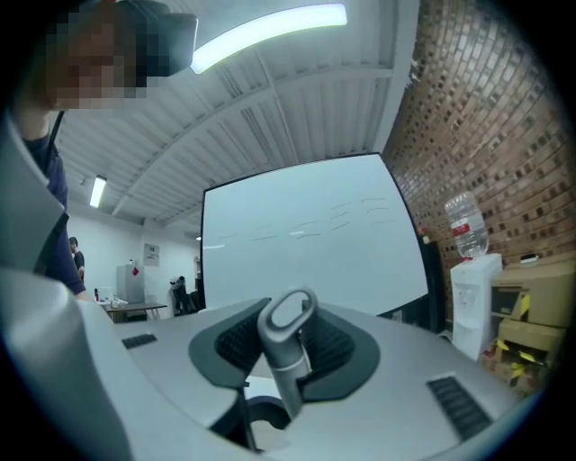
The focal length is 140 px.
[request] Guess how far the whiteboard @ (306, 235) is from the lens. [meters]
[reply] That's 0.649 meters.
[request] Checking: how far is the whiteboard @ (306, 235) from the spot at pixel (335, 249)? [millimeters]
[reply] The distance is about 153 millimeters.
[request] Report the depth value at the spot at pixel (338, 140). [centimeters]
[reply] 195.7 centimeters from the camera.
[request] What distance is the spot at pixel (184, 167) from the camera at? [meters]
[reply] That's 1.874 meters.
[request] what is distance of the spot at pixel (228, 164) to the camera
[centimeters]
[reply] Depth: 210.6 centimeters.
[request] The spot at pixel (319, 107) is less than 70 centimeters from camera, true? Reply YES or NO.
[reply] NO
